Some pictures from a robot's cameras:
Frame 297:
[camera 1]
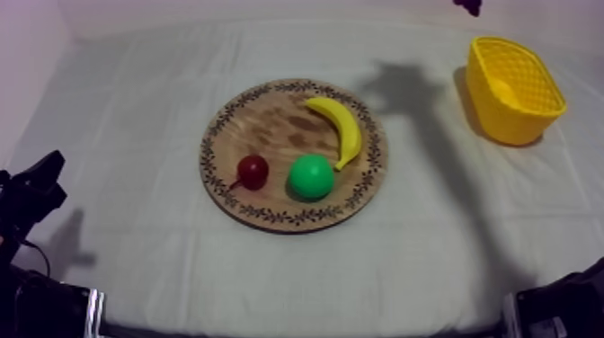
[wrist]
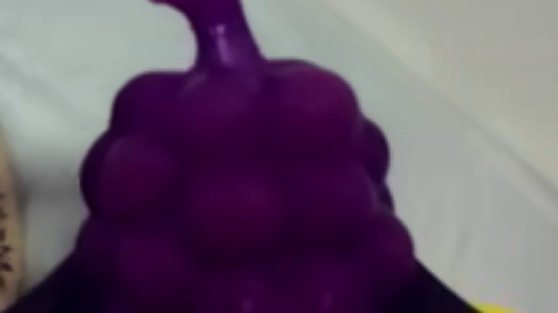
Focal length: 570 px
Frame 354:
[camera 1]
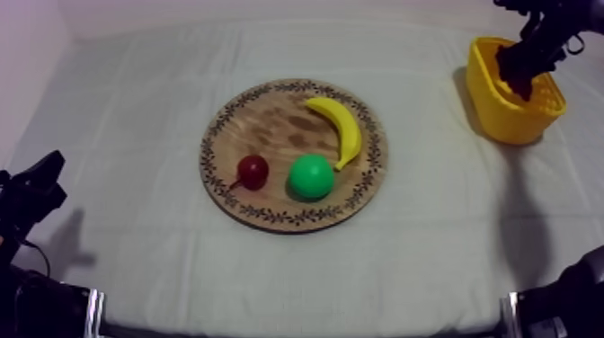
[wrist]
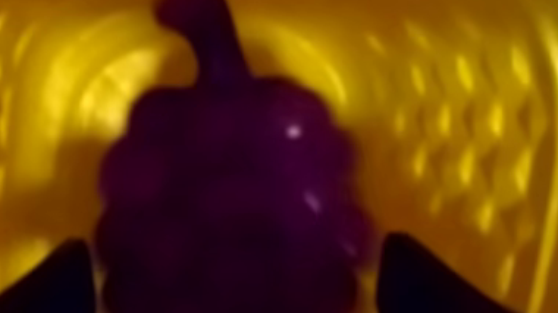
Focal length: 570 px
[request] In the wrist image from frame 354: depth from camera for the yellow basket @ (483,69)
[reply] 0.16 metres
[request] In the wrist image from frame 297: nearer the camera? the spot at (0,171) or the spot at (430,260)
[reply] the spot at (0,171)
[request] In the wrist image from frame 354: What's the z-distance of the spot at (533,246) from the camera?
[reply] 0.15 metres
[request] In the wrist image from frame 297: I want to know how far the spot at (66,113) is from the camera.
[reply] 0.38 metres
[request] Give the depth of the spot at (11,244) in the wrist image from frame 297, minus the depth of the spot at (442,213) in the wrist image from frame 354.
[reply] 0.15 metres
